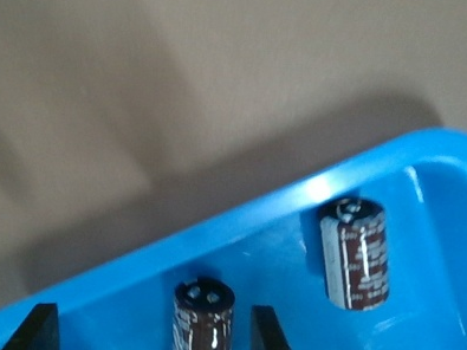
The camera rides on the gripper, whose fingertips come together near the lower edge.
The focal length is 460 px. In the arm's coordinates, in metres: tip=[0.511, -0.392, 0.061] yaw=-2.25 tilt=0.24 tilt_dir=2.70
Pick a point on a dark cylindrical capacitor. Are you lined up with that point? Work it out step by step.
Dark cylindrical capacitor: at (203, 300)
Going straight down, the gripper lands at: (153, 278)
Offset right in the image ≈ 0.024 m
Offset up in the image ≈ -0.019 m
Image right, in the arm's axes = (cos(yaw), sin(yaw)) = (cos(-2.25), sin(-2.25)) = (-0.628, -0.778)
Image up, in the arm's axes = (-sin(yaw), cos(yaw)) = (0.778, -0.628)
Move = offset right · image right + offset up · image up = 0.024 · (-0.628, -0.778) + (-0.019) · (0.778, -0.628) = (-0.030, -0.007) m
New position = tip + move = (0.511, -0.392) + (-0.030, -0.007) = (0.481, -0.399) m
Length of the move = √((-0.030)² + (-0.007)²) = 0.031 m
Lined up (within 0.02 m)? 0.031 ≥ 0.02, so no
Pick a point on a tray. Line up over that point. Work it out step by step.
Tray: at (455, 328)
Going straight down, the gripper lands at: (153, 278)
Offset right in the image ≈ 0.169 m
Offset up in the image ≈ -0.059 m
Image right, in the arm's axes = (cos(yaw), sin(yaw)) = (cos(-2.25), sin(-2.25)) = (-0.628, -0.778)
Image up, in the arm's axes = (-sin(yaw), cos(yaw)) = (0.778, -0.628)
Move = offset right · image right + offset up · image up = 0.169 · (-0.628, -0.778) + (-0.059) · (0.778, -0.628) = (-0.152, -0.094) m
New position = tip + move = (0.511, -0.392) + (-0.152, -0.094) = (0.359, -0.486) m
Length of the move = √((-0.152)² + (-0.094)²) = 0.179 m
Already lined up (within 0.02 m)? 0.179 ≥ 0.02, so no
